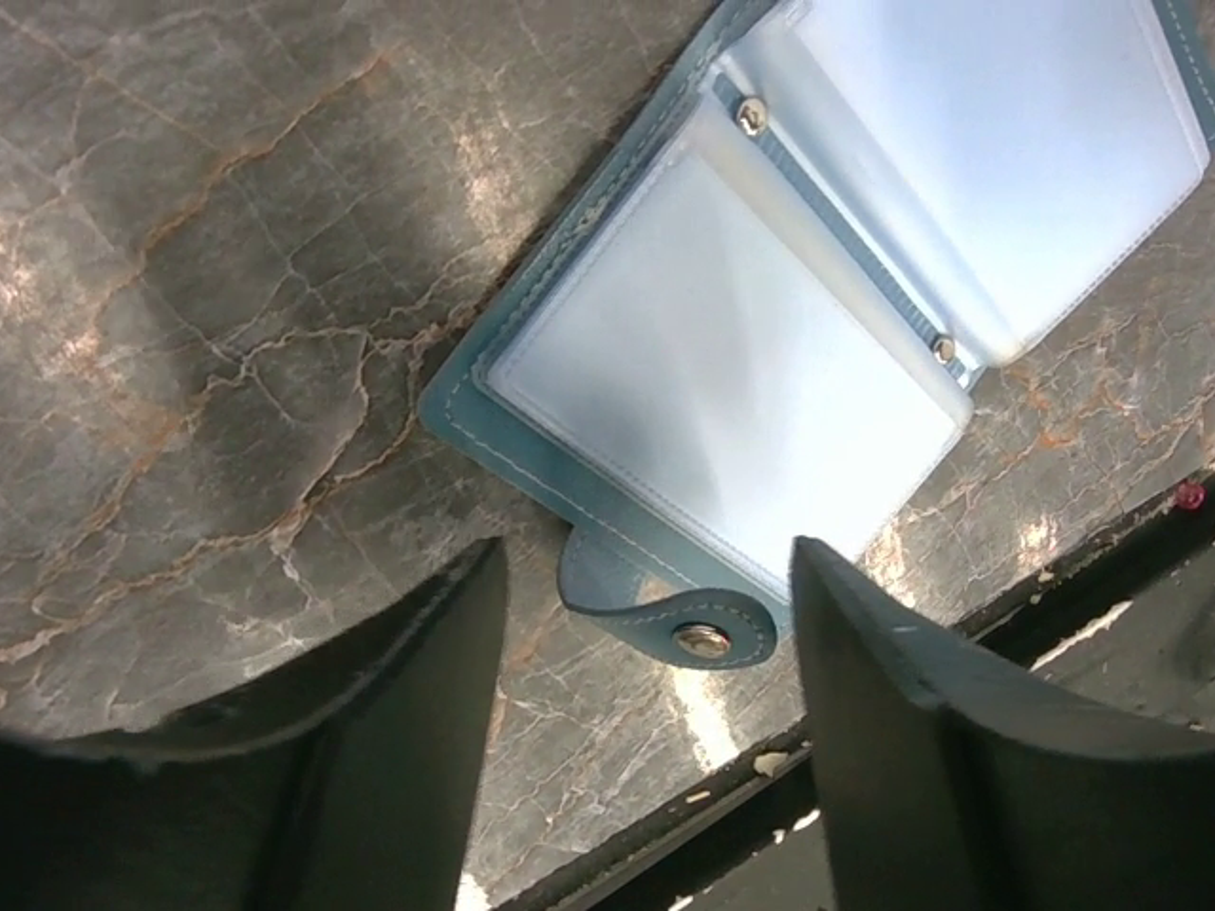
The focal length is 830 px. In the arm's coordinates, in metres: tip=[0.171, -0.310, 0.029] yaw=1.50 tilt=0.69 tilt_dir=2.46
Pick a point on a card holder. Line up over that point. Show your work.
Card holder: pixel (866, 200)
Spot straight below the gripper: (647, 560)
Offset right in the image ≈ 0.050 m
Offset up in the image ≈ 0.062 m
Image right, in the arm's axes = (cos(yaw), sin(yaw)) = (cos(1.50), sin(1.50)) = (0.071, 0.997)
Image up, in the arm's axes = (-sin(yaw), cos(yaw)) = (-0.997, 0.071)
Move = offset right * image right + offset up * image up = 0.050 * (0.071, 0.997) + 0.062 * (-0.997, 0.071) = (-0.058, 0.054) m
Target = tip + move = (0.171, -0.310) + (-0.058, 0.054) = (0.113, -0.256) m
Length of the move = sqrt((-0.058)^2 + 0.054^2) = 0.079 m
Lined up to begin with (within 0.02 m)? 0.079 >= 0.02, so no
